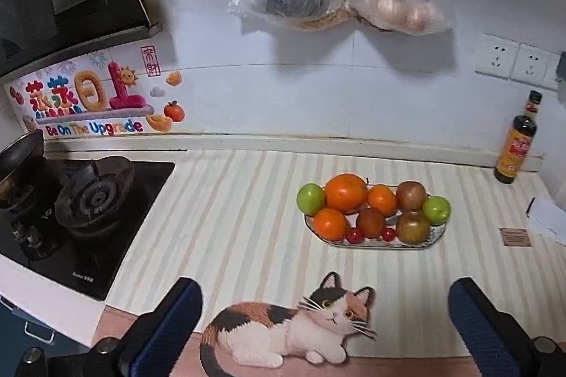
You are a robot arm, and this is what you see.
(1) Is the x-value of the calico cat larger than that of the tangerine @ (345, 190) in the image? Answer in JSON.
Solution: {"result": "no"}
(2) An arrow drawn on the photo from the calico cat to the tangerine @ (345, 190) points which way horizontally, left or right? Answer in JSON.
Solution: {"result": "right"}
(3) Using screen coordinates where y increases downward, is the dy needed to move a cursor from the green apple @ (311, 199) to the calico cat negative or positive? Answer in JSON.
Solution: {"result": "positive"}
